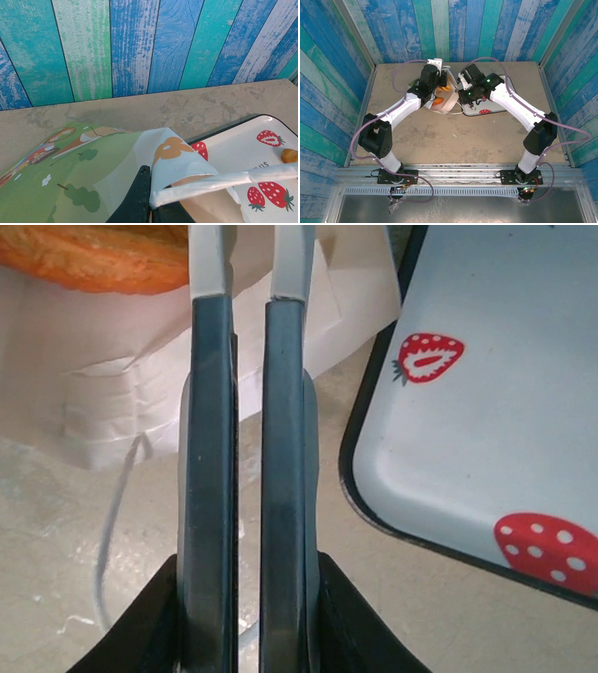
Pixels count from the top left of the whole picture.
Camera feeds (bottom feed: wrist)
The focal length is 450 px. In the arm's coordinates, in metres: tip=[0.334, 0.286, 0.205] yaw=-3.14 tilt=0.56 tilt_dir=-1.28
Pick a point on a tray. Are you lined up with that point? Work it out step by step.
Tray: at (494, 403)
Where the gripper would land: (249, 575)
Gap right in the picture ≈ 0.113 m
Gap up in the picture ≈ 0.052 m
Picture right, in the arm's axes = (cos(yaw), sin(yaw)) = (cos(-3.14), sin(-3.14)) = (-1.000, -0.002)
Picture up, in the arm's axes = (-sin(yaw), cos(yaw)) = (0.002, -1.000)
Move = gap right · picture right + gap up · picture up = 0.113 · (-1.000, -0.002) + 0.052 · (0.002, -1.000) = (-0.113, -0.052) m
New position = tip + move = (0.334, 0.286) + (-0.113, -0.052) = (0.221, 0.234) m
Length of the move = √((-0.113)² + (-0.052)²) = 0.124 m
Lined up (within 0.02 m)? 0.124 ≥ 0.02, so no
